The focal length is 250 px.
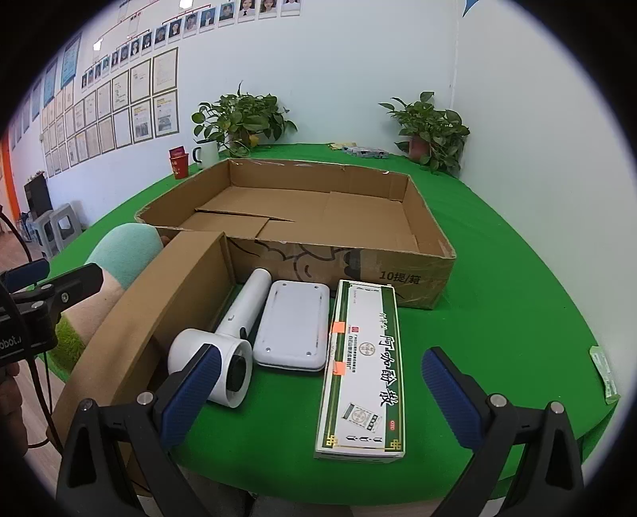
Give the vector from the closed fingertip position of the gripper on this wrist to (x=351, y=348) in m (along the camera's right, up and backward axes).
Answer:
(0.021, -0.018, -0.045)

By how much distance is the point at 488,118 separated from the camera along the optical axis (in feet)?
2.119

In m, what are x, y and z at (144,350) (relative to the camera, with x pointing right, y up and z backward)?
(-0.127, -0.054, -0.137)

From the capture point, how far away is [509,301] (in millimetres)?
297

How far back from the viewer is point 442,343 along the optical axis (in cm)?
23.8

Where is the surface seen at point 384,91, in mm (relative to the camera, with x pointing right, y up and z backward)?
(342, 985, -1018)

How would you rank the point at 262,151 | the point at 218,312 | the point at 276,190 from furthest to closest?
the point at 262,151, the point at 276,190, the point at 218,312

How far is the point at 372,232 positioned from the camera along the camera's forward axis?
0.401 metres

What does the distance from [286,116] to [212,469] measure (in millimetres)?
1462

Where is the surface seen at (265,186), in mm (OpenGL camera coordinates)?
(-135, 211, -554)

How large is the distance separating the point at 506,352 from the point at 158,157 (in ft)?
6.476

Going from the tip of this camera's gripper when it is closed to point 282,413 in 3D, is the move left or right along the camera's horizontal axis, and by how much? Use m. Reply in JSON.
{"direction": "left", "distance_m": 0.032}

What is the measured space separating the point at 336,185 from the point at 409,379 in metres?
0.453

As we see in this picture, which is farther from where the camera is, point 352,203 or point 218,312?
point 352,203

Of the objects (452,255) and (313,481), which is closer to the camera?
(313,481)

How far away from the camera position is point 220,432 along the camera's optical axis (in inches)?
5.99

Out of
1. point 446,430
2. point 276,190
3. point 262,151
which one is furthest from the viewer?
point 262,151

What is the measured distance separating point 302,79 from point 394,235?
1.197 m

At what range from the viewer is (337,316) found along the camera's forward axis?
200mm

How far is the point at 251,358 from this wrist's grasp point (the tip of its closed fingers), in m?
0.088

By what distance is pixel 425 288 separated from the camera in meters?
0.259

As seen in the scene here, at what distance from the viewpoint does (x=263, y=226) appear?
0.404 meters

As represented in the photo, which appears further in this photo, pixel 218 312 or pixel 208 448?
pixel 218 312

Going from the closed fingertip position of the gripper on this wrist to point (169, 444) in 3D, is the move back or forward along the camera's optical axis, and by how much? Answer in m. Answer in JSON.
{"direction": "back", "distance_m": 0.080}

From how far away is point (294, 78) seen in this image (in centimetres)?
101.9

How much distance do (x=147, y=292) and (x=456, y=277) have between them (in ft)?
1.278

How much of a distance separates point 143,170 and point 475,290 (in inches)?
80.51
